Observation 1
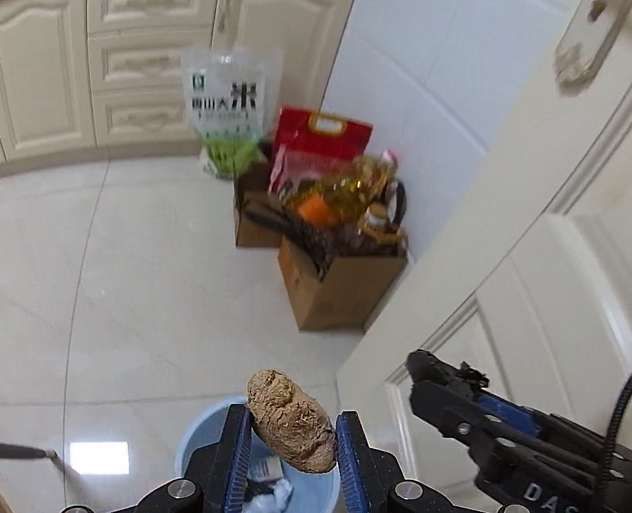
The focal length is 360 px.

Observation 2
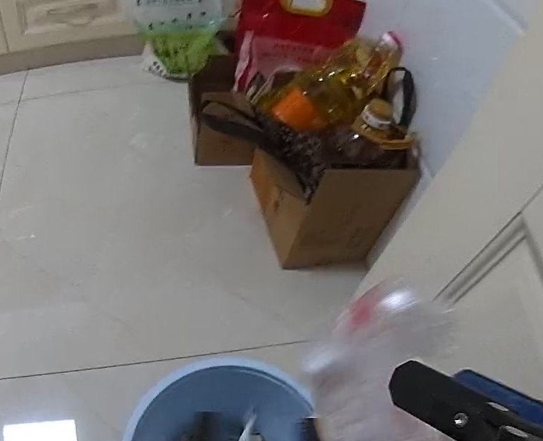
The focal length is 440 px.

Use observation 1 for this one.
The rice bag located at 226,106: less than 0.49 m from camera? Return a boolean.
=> false
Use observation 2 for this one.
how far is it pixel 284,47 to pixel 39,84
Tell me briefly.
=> Around 0.77 m, point to point.
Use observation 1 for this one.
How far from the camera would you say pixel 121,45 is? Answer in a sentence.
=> I'd estimate 0.95 m.
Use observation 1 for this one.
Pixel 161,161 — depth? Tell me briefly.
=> Depth: 1.35 m.
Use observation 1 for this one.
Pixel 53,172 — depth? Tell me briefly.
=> Depth: 1.20 m.
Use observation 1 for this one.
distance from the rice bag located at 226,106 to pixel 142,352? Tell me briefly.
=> roughly 0.80 m
